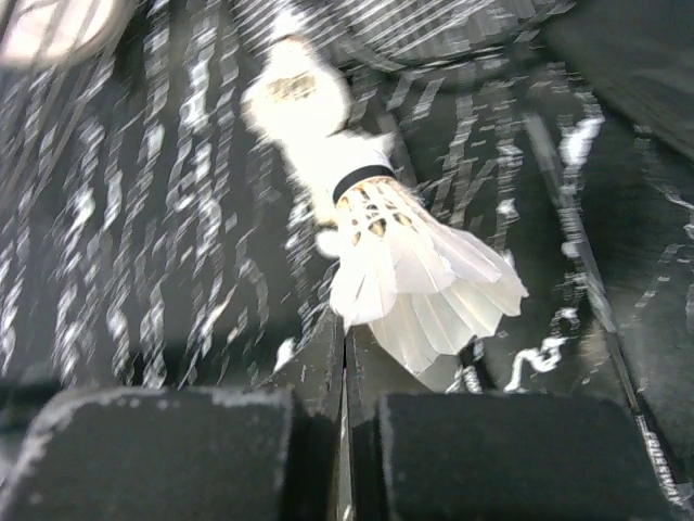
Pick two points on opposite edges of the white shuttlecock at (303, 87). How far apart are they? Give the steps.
Actual size ≈ 6.2 cm
Opposite edges: (262, 69), (349, 108)
Size in pixels = √((349 − 262)² + (108 − 69)²) = 95 px
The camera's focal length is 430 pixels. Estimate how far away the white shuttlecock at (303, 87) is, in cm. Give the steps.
Distance = focal length × actual size ÷ size in pixels = 430 × 6.2 ÷ 95 = 28.1 cm
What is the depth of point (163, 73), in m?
0.413
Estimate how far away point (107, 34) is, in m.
0.426
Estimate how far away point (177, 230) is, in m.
0.395
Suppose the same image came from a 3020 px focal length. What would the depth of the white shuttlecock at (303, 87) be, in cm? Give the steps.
Distance = focal length × actual size ÷ size in pixels = 3020 × 6.2 ÷ 95 = 197.1 cm
